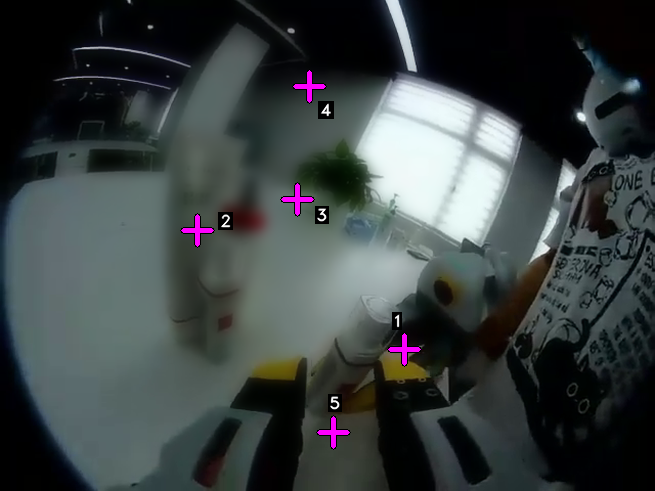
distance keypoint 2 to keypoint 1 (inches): 12.7
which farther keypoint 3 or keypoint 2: keypoint 3
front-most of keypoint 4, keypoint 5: keypoint 5
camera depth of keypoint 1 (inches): 12.3
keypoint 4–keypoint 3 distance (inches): 90.3
